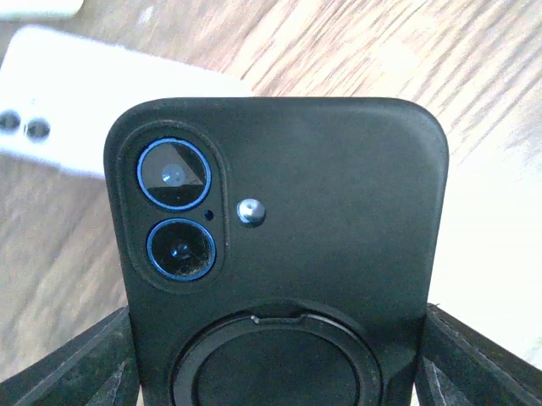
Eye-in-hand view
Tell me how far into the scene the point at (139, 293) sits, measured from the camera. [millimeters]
78
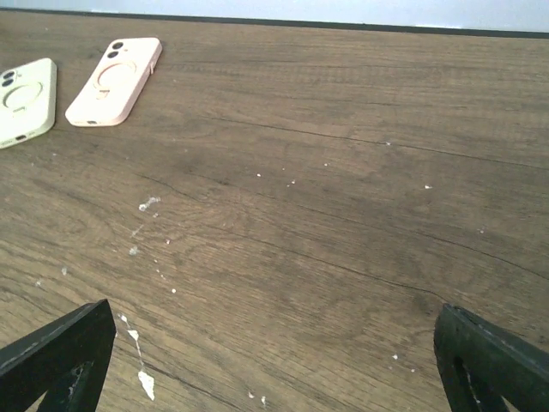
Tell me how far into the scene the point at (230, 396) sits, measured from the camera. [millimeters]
212
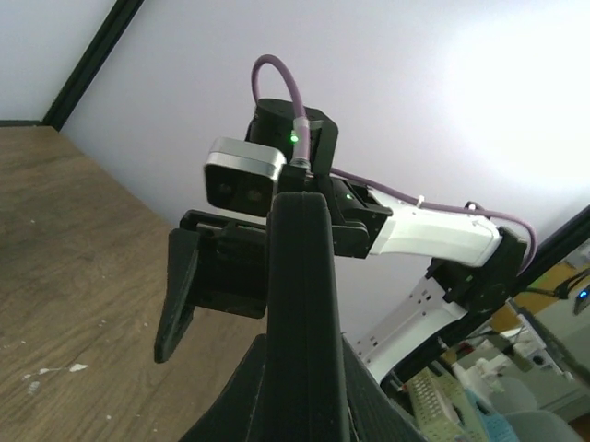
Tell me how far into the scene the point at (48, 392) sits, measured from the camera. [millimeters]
382
